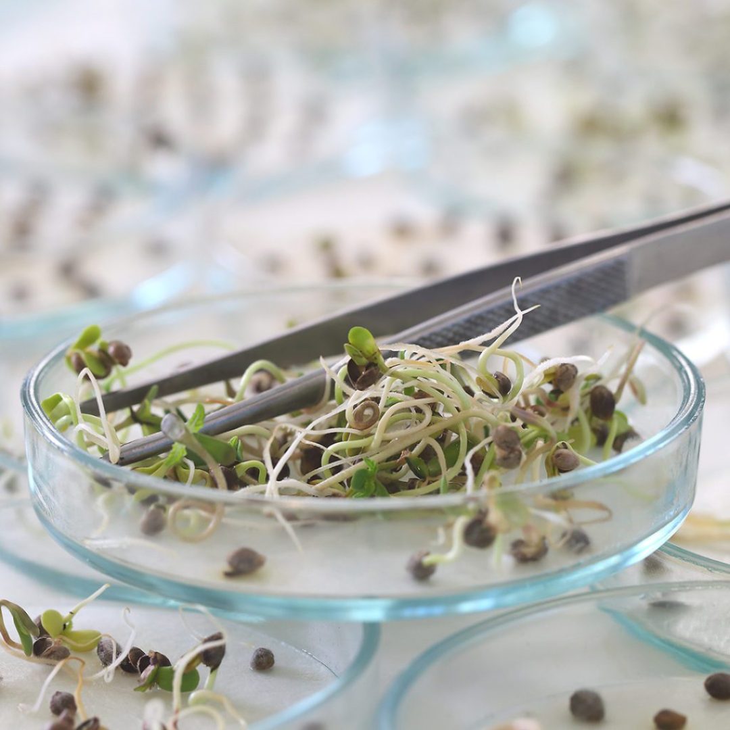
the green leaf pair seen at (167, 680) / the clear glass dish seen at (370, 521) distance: 4.2 cm.
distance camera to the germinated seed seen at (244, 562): 18.7 cm.
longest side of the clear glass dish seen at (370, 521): 8.4 cm.
